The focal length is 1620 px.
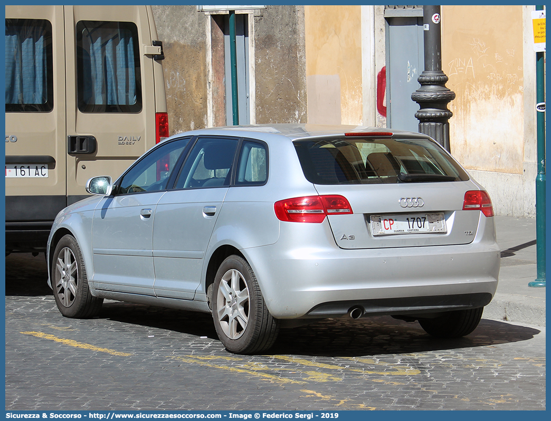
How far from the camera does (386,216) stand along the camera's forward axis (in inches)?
412

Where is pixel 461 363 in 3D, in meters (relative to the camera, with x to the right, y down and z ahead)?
(1.21, 0.99, 10.50)

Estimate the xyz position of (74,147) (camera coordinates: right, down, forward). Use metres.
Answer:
(-1.98, -0.62, 15.98)

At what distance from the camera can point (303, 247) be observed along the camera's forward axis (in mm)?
10177

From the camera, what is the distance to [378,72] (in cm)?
3161

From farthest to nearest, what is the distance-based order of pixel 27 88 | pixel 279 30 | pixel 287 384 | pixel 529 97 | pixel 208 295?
1. pixel 279 30
2. pixel 529 97
3. pixel 27 88
4. pixel 208 295
5. pixel 287 384

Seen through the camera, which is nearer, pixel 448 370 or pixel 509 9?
pixel 448 370

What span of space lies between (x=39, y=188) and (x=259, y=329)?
18.5 feet

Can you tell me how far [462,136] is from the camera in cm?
2762

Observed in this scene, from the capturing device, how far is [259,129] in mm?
11793

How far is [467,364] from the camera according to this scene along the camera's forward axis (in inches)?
411

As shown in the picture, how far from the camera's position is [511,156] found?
25134 millimetres

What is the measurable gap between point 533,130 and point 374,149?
44.4 ft

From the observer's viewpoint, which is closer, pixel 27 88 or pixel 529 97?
pixel 27 88

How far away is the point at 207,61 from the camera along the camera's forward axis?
37.9 metres

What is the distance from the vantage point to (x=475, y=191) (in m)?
11.1

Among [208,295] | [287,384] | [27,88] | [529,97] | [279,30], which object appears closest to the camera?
[287,384]

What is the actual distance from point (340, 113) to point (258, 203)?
2323 centimetres

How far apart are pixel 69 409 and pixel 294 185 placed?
8.33ft

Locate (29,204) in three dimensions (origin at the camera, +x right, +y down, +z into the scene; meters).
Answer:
(-2.39, -0.05, 15.75)

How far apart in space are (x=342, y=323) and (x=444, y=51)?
15219mm

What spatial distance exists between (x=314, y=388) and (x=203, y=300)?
2522 millimetres

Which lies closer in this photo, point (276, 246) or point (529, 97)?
point (276, 246)
